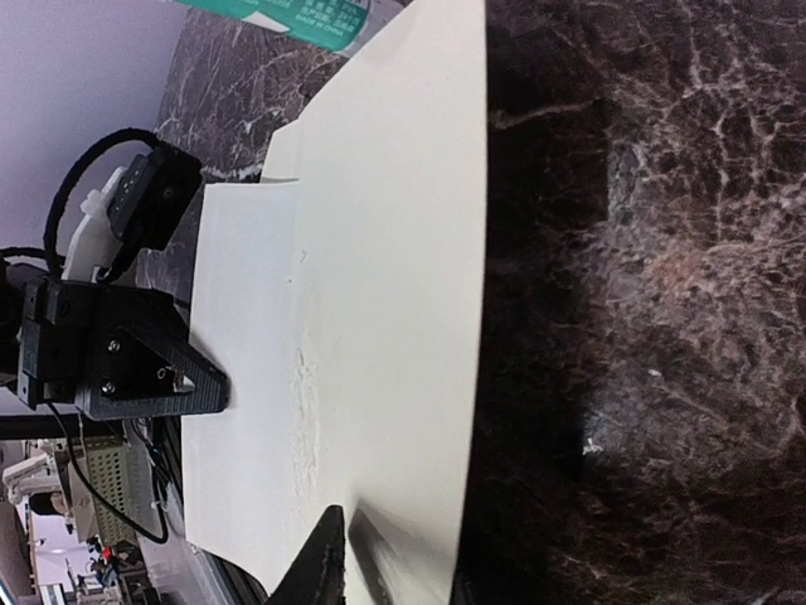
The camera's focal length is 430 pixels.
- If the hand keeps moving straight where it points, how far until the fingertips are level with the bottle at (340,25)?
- 60 mm.
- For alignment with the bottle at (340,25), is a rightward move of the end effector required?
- Nope.
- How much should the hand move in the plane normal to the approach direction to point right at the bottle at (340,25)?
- 14 mm left; 112 mm up.
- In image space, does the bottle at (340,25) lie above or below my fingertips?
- Above.
